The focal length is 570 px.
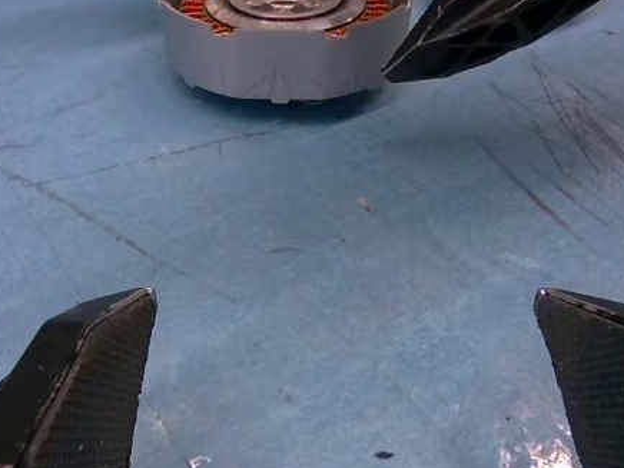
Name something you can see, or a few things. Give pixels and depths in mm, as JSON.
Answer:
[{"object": "housing", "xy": [278, 23], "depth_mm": 199}]

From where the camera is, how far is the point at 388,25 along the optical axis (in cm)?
19.3

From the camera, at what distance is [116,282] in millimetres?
142

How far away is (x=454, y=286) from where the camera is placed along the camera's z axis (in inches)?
5.87

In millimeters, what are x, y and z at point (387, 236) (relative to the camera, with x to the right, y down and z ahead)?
(21, 1, 161)

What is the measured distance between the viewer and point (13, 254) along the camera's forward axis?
0.490ft

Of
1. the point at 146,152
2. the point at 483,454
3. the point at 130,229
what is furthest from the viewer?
the point at 146,152

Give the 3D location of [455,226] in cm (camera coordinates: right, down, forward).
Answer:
(4.2, -0.2, 16.5)

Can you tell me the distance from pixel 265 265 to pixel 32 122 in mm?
110

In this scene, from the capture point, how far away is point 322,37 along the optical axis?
0.183 metres

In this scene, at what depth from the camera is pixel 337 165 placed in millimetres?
185

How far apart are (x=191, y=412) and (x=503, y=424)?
0.222 feet

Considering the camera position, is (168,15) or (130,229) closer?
(130,229)

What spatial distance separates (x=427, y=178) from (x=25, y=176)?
12.6 cm

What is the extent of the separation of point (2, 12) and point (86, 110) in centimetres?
11.1

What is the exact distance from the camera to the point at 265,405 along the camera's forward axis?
12.2cm

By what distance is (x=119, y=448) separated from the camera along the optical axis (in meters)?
0.085

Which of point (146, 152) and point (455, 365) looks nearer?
point (455, 365)
